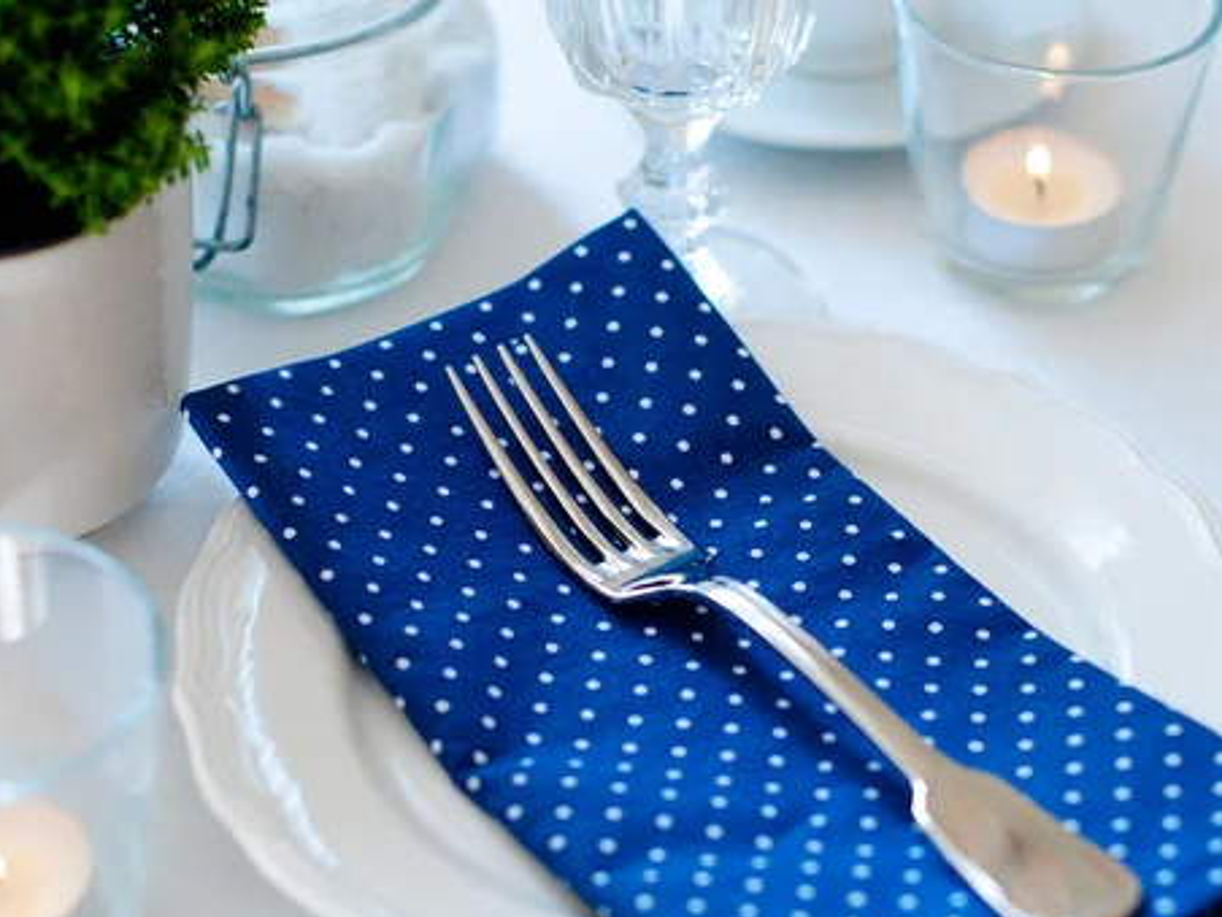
Q: distance between the metal clasp on jar seen at (233, 136) and the white plate seen at (485, 891)? Answer in centimeters. Answer in a sentence. Answer: A straight line from the metal clasp on jar seen at (233, 136) to the white plate seen at (485, 891) would be 23.0 cm long.
What distance separates the metal clasp on jar from the camera? Answer in centimeters. Answer in a sentence. Answer: The metal clasp on jar appears at a camera distance of 79.8 cm.
Need the metal clasp on jar's length. Answer in centimeters. Answer in a sentence. Answer: The real-world length of the metal clasp on jar comes to approximately 5.0 cm.
